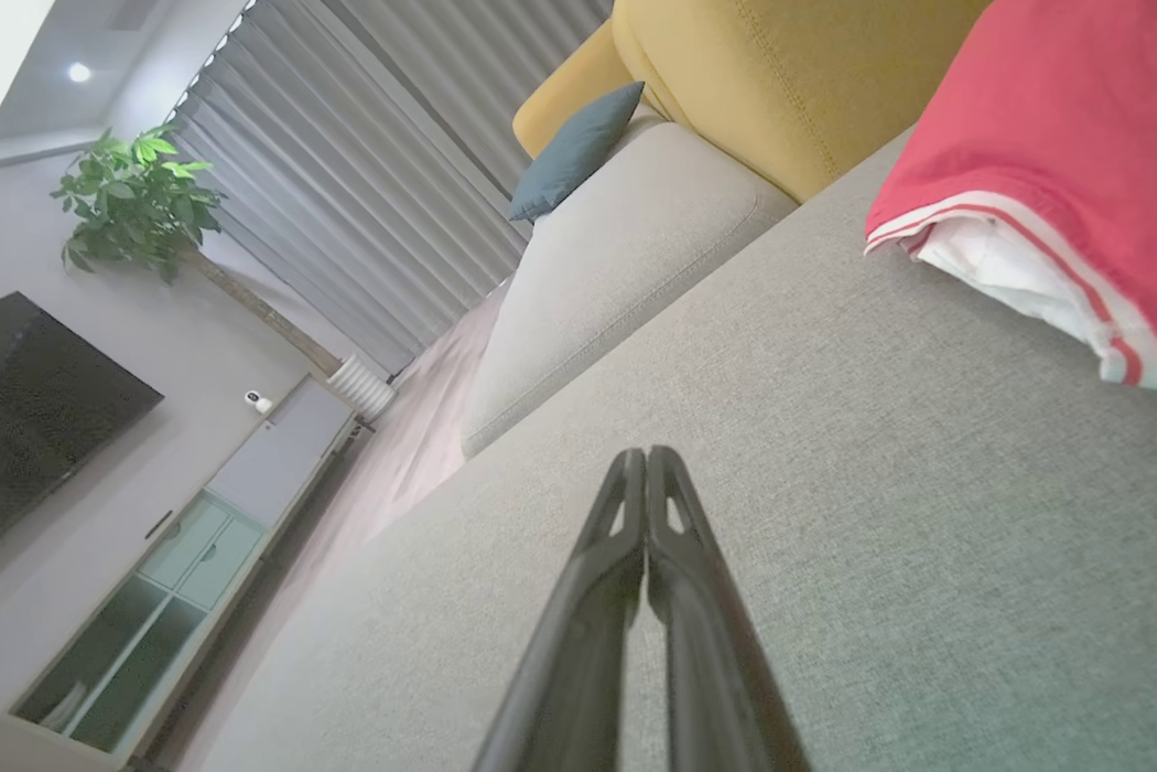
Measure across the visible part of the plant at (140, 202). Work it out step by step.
True size ≈ 77.5 cm
Endpoints: (76, 267), (182, 161)
Size in pixels = √((182 − 76)² + (267 − 161)²) = 150 px
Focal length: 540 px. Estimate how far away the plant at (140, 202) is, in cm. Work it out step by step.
Depth = focal length × true size ÷ size in pixels = 540 × 77.5 ÷ 150 = 279.0 cm
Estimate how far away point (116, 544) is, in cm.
213.9
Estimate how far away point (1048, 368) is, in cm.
18.6
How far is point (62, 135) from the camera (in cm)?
296.3
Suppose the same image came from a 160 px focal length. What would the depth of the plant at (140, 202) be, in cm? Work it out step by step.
Depth = focal length × true size ÷ size in pixels = 160 × 77.5 ÷ 150 = 82.7 cm
